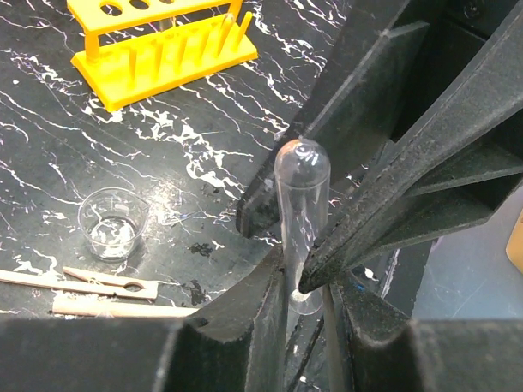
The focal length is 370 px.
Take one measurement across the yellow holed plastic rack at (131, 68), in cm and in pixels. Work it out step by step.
Physical size ≈ 23.7 cm
Edges: (75, 55), (256, 55)
Size in the image = 256 - 75 = 181 px
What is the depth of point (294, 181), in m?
0.09
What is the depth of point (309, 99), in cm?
10.1
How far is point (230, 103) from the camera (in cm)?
51.7
